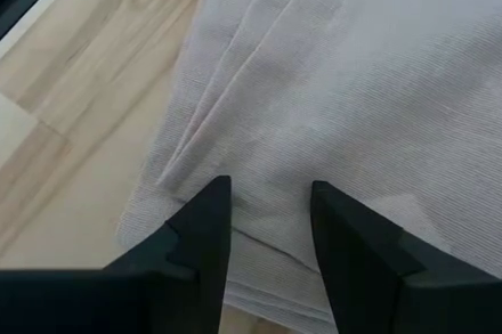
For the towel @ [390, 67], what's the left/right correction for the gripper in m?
right 0.036
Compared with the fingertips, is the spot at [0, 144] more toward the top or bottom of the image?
top
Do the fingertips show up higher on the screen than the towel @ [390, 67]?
no
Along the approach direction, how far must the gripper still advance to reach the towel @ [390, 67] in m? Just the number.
0.016
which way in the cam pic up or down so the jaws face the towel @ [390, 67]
up
